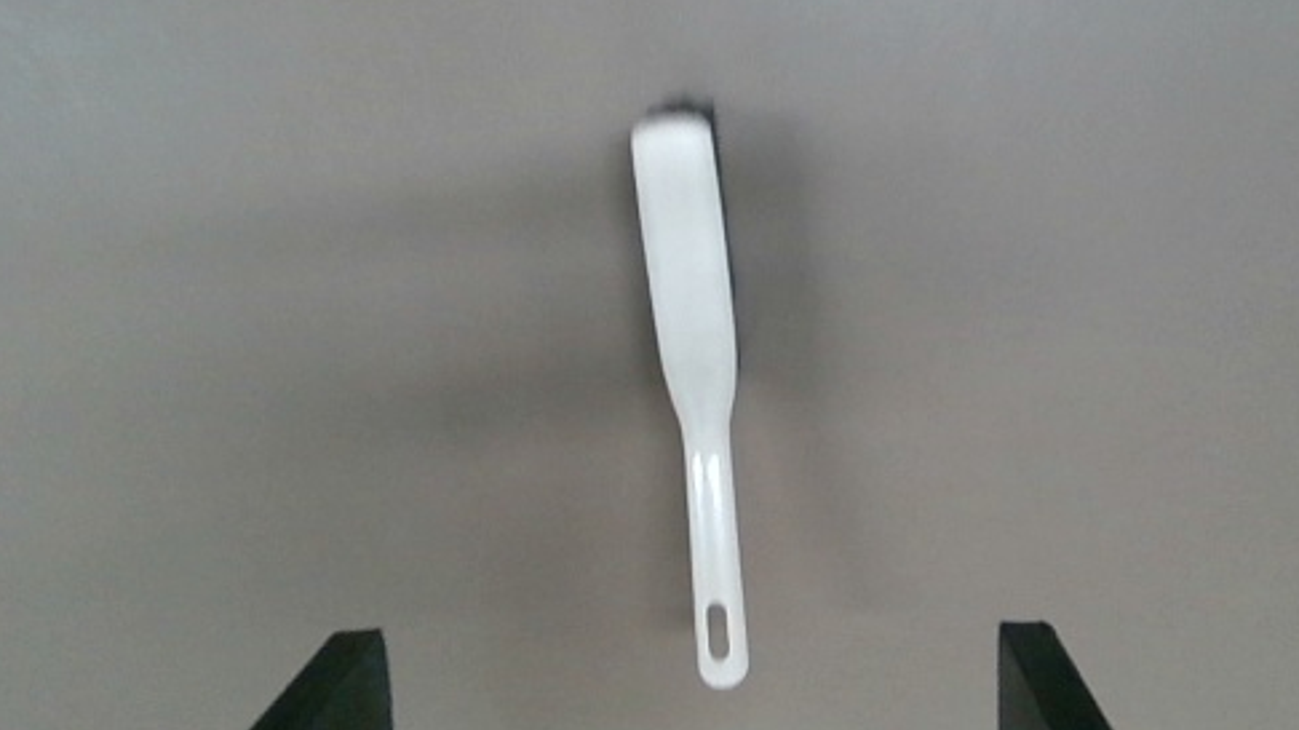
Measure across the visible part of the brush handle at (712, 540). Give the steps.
Real size: about 12.3 cm
Opposite edges: (704, 437), (725, 688)
Size in pixels = sqrt((725 - 704)^2 + (688 - 437)^2) = 252 px
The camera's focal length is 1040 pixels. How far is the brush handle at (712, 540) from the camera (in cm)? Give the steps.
Distance = focal length * real size / size in pixels = 1040 * 12.3 / 252 = 50.8 cm
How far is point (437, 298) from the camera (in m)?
0.55
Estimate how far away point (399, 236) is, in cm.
54.4
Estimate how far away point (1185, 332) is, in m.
0.54
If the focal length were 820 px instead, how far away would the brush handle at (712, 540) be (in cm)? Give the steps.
Distance = focal length * real size / size in pixels = 820 * 12.3 / 252 = 40.0 cm
